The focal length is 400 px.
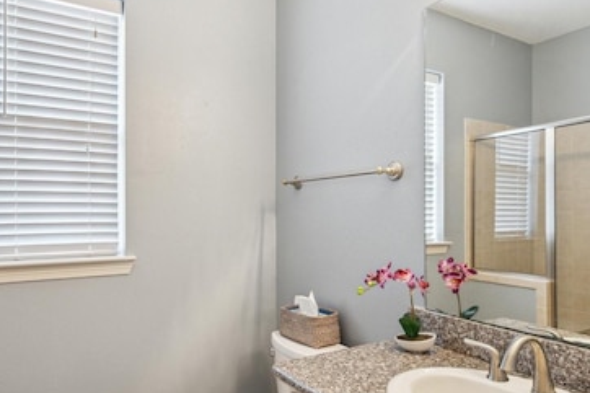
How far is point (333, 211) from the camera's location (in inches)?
67.6

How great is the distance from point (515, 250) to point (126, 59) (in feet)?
5.15

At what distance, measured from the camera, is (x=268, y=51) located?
207 centimetres

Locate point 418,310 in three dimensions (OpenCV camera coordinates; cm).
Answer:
(38, 37, 135)

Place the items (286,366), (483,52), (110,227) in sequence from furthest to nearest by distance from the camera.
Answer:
(110,227)
(483,52)
(286,366)

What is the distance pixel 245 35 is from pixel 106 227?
3.80 feet

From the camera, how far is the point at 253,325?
1966mm

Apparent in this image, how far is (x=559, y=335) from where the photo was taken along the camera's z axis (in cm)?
105

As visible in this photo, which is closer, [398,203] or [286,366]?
[286,366]

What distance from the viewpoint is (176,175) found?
5.73 feet

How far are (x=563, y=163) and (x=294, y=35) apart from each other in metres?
1.30

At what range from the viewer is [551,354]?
1.04 meters

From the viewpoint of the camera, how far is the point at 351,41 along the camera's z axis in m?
1.67

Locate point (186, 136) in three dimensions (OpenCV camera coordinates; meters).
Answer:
(-0.51, -0.27, 1.78)

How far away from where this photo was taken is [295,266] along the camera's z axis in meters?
1.93

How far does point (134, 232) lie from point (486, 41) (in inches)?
55.8

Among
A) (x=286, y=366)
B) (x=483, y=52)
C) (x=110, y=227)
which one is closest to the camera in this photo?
(x=286, y=366)

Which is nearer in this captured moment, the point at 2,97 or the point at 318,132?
the point at 2,97

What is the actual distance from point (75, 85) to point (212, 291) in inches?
42.9

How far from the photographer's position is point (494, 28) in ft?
4.11

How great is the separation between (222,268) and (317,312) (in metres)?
0.50

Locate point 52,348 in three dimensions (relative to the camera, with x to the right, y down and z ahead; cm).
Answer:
(-97, 61, 141)

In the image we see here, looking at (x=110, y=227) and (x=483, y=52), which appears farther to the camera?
(x=110, y=227)
